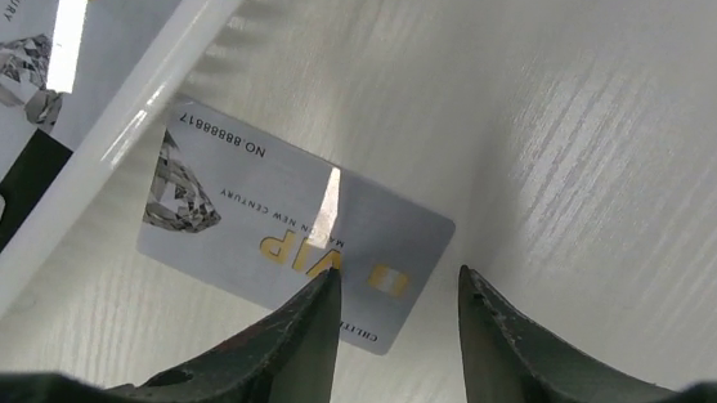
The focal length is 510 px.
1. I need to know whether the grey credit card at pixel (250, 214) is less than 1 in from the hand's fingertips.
no
